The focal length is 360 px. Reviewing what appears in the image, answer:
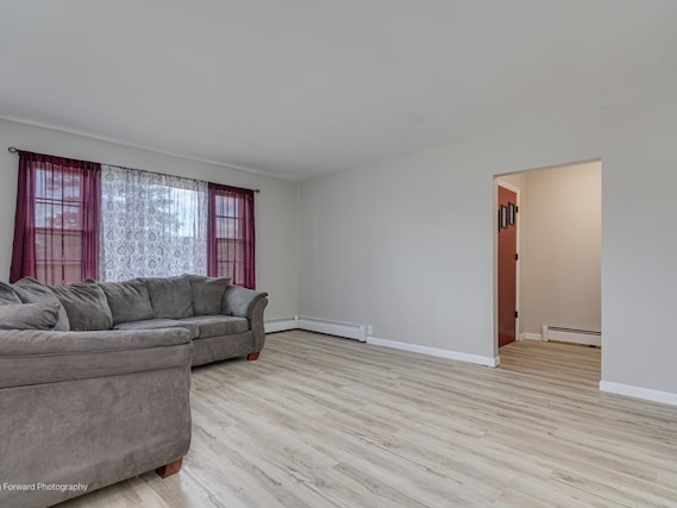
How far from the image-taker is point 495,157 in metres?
4.00

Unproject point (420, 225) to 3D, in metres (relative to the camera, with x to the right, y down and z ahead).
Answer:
(1.06, -0.37, 4.67)

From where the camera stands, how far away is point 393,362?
4.17m

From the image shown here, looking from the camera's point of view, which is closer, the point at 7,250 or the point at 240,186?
the point at 7,250

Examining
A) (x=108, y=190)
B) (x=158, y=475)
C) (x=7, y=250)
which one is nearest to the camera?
(x=158, y=475)

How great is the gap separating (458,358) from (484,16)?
3.41 m

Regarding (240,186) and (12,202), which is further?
(240,186)

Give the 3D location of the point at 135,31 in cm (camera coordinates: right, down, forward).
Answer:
(-126, -138, 222)

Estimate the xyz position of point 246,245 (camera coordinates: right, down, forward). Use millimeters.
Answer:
(-1403, -126, 5492)

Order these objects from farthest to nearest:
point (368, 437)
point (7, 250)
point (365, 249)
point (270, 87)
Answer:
point (365, 249)
point (7, 250)
point (270, 87)
point (368, 437)

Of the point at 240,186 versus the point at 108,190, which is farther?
the point at 240,186

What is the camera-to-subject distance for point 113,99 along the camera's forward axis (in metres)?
3.14

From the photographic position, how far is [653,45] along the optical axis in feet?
7.85

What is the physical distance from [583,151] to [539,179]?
2.07 m

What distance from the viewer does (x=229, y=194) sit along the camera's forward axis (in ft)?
17.4

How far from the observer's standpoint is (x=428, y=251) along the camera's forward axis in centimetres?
456

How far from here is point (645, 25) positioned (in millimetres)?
2186

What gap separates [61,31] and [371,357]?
4.02 metres

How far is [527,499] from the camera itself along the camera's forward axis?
174cm

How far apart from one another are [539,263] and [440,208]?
2.06m

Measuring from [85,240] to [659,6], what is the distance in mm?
5143

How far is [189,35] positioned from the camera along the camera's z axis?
2.26m

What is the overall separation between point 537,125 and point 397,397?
3.03 m
